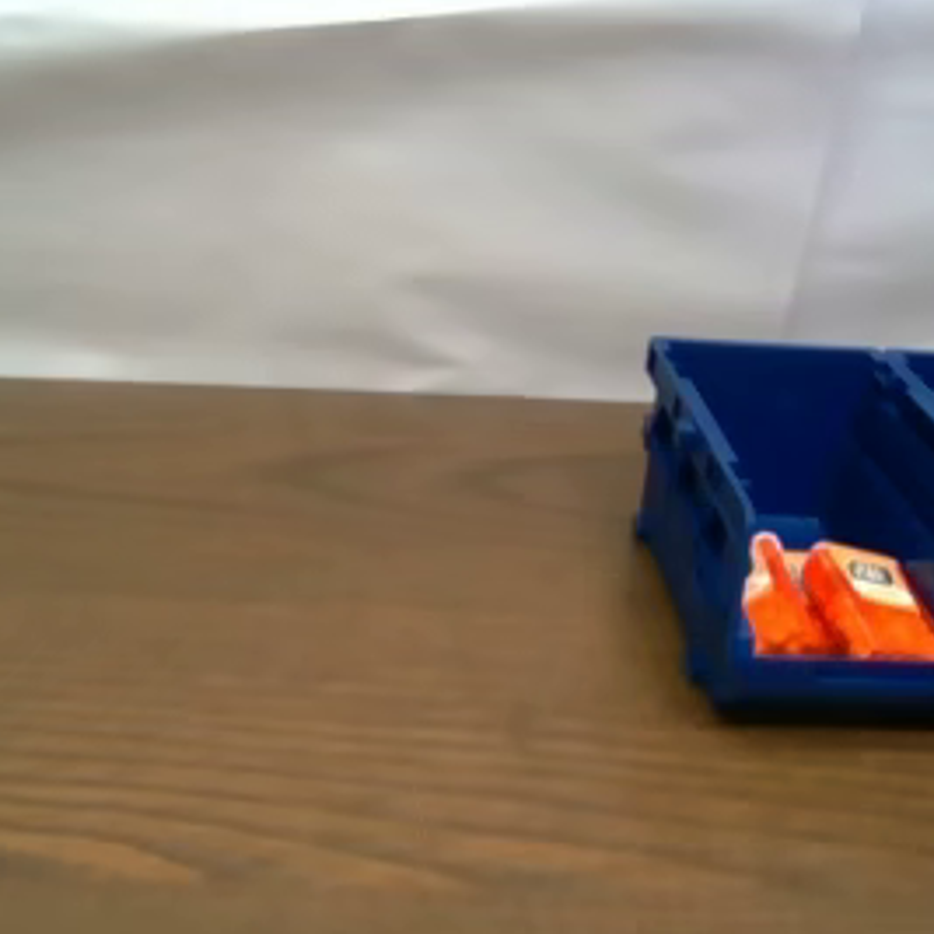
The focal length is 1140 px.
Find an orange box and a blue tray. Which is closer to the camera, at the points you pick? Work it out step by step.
Orange box: pixel (883, 627), depth ≈ 38.0 cm
Blue tray: pixel (813, 449), depth ≈ 47.3 cm
Comparison: 38.0 < 47.3
Closer to the camera: orange box
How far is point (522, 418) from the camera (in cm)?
58.4
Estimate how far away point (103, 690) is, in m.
0.387
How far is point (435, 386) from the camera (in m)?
0.585
